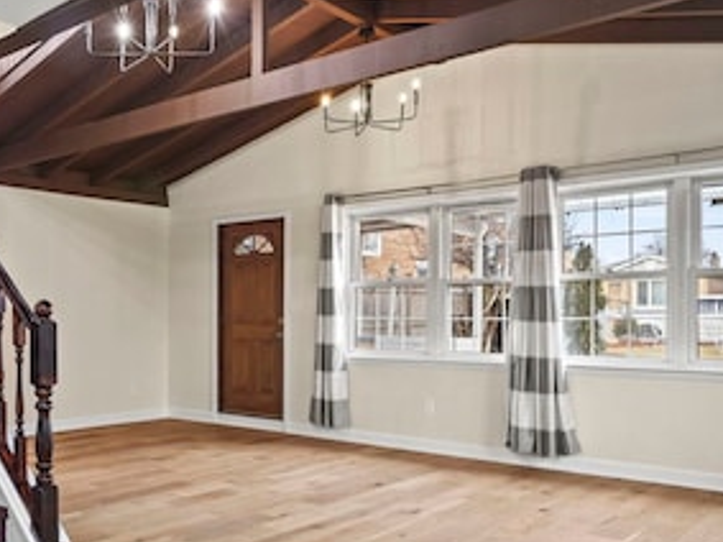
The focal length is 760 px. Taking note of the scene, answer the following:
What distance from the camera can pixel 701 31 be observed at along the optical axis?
5232 millimetres

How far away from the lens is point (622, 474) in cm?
554

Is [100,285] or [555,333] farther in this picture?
[100,285]

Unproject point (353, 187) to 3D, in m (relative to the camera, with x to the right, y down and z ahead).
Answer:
(-0.12, -0.70, 6.82)

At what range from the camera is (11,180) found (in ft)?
21.2

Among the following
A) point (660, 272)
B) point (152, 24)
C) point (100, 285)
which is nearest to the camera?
point (152, 24)

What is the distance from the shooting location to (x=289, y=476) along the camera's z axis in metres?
5.10

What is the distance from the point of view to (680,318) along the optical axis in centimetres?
550

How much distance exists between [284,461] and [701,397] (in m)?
2.80

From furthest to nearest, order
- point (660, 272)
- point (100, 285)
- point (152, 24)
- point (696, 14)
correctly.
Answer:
point (100, 285) > point (660, 272) > point (696, 14) > point (152, 24)

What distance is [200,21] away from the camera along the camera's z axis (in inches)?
220

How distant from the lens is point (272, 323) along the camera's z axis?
7269mm

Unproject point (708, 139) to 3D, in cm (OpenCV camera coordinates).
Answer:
(212, -79, 543)

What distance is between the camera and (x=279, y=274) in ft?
23.8

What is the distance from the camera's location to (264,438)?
21.9ft

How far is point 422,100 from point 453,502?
3.33 m

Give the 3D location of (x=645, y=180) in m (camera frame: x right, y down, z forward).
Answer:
(1.83, -0.57, 5.65)

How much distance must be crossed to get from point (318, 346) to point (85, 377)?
2.30 m

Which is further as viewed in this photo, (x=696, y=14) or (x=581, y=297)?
(x=581, y=297)

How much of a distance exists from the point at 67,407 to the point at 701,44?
5.67m

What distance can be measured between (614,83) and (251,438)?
392 centimetres

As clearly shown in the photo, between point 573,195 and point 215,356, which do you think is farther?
point 215,356

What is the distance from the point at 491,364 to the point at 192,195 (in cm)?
357
